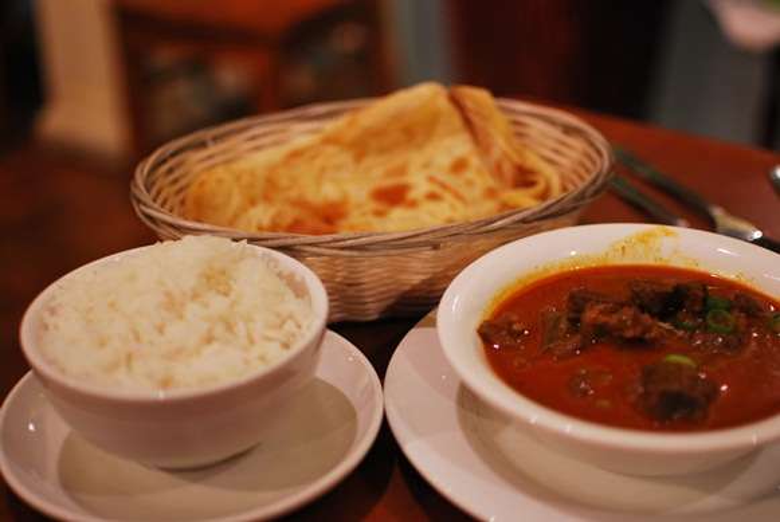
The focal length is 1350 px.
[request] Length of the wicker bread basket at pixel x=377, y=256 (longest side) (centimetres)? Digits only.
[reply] 21.5
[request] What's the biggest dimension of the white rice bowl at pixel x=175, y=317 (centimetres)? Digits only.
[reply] 10.6
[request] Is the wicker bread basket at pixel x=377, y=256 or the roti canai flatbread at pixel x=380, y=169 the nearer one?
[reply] wicker bread basket
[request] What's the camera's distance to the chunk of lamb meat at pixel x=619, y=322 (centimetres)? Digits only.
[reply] 53.8
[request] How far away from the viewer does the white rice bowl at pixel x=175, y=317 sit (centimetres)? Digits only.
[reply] 53.0
